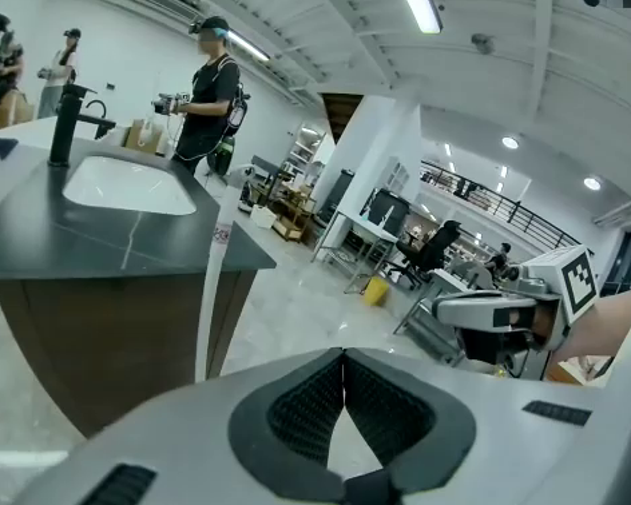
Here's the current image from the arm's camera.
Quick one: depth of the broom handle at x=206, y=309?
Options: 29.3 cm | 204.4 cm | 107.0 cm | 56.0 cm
29.3 cm
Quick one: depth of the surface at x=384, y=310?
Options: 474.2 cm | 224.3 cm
224.3 cm
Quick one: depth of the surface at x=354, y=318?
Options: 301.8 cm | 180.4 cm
180.4 cm
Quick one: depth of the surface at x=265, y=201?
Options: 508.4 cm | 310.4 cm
310.4 cm
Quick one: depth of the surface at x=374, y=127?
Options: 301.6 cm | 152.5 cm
301.6 cm
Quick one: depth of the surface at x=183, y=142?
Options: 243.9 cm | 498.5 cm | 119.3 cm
119.3 cm
